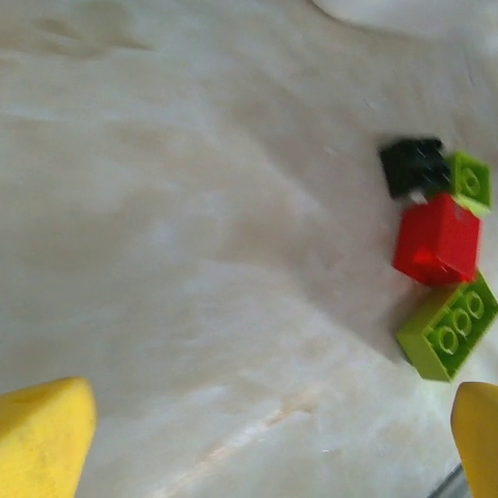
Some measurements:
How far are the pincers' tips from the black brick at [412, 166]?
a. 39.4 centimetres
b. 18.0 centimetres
b
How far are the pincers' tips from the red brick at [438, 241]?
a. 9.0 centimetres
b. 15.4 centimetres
b
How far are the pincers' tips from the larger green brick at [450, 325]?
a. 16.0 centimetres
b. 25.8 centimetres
a
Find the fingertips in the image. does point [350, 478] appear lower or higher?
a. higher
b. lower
b
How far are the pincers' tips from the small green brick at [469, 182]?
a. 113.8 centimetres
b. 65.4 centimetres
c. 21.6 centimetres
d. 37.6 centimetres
c
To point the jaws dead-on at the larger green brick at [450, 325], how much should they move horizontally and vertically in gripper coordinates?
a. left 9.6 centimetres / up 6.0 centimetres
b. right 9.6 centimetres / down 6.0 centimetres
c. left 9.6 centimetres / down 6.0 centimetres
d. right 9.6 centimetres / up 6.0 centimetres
b
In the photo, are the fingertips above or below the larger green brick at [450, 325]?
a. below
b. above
a
